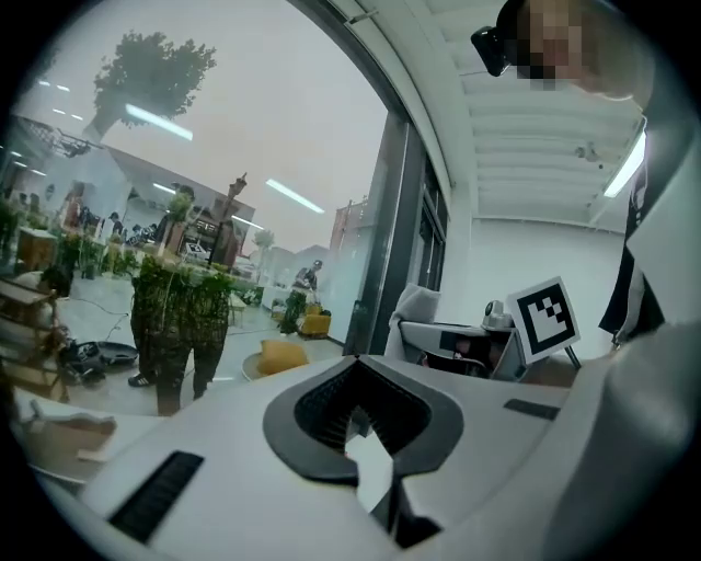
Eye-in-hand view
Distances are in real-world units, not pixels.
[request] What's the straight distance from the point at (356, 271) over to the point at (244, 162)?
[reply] Roughly 71.3 cm
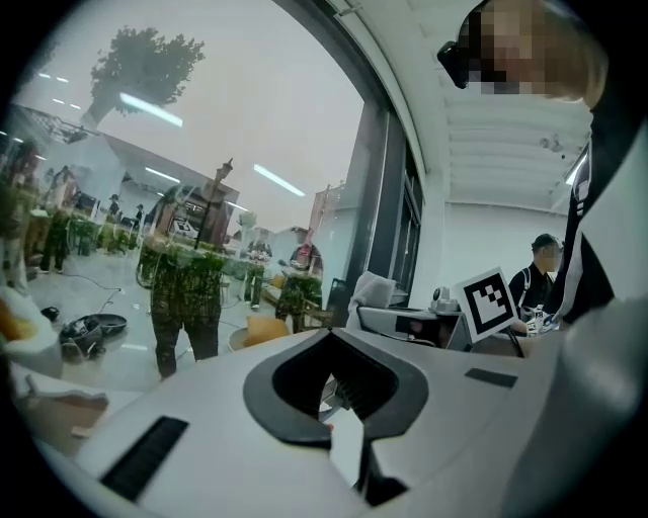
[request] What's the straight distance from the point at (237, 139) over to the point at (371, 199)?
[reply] Roughly 72.9 cm
